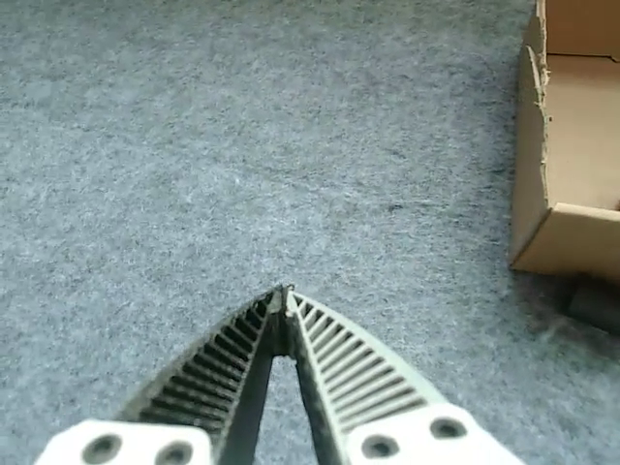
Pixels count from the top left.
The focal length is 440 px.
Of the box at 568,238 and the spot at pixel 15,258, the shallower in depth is the box at 568,238.
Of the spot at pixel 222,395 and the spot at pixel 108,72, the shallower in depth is the spot at pixel 222,395.
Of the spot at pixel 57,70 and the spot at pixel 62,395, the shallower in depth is the spot at pixel 62,395.
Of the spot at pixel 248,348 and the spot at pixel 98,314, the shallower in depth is the spot at pixel 248,348.
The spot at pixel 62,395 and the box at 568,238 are 22 cm apart.
